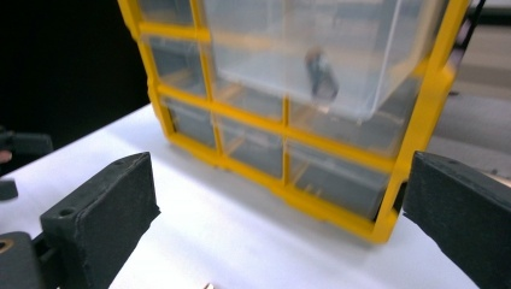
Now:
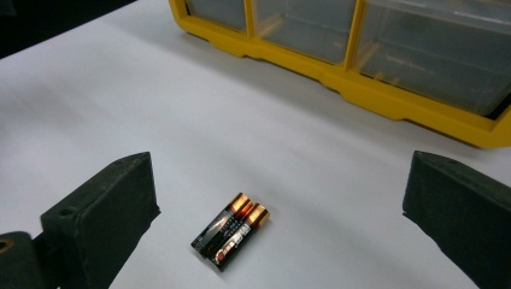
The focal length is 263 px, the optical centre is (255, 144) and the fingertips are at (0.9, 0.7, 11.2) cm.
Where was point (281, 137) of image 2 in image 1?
[240, 237]
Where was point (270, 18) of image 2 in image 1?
[233, 140]
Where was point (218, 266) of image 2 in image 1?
out of view
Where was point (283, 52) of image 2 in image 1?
[243, 167]
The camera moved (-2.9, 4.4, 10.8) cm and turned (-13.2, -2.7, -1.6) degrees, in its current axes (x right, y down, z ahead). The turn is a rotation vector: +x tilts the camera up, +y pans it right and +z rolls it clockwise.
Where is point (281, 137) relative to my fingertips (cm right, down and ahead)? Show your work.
Match in image 1: (240, 237)
Lens distortion: small
Corrected for the turn = (240, 237) rotated by (13.2, 2.7, 1.6) degrees = (251, 173)
Parallax in y = 173 - 137 = 36 px
Pixels from centre = 173 - 144 = 29 px
Depth = (focal length * move down - pixels from centre * move ahead) / parallax = (263 * 4.4 - 29 * 10.8) / 36 = (1157.2 - 313.2) / 36 = 844 / 36 = 23.4 cm
Right of the camera = (x - centre x) * depth / focal length = (281 - 255) * 23.4 / 263 = 2.3 cm
Down from the camera = (y - centre y) * depth / focal length = (137 - 144) * 23.4 / 263 = -0.6 cm
From the fingertips = (right, down, depth) - fingertips = (2.3, -0.6, 23.4) - (0.9, 0.7, 11.2) = (1.4, -1.3, 12.2) cm
If I closed now, would that point be between the fingertips? no
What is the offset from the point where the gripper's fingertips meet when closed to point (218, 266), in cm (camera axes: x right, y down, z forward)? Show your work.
Match in image 1: out of view, so can't triangulate
Depth by eye ≈ 16.1 cm
Right of the camera = (x - centre x) * depth / focal length = (218 - 255) * 16.1 / 263 = -2.3 cm
Down from the camera = (y - centre y) * depth / focal length = (266 - 144) * 16.1 / 263 = 7.5 cm
From the fingertips = (right, down, depth) - fingertips = (-2.3, 7.5, 16.1) - (0.9, 0.7, 11.2) = (-3.2, 6.8, 4.9) cm
If I closed now, would that point be between the fingertips? no
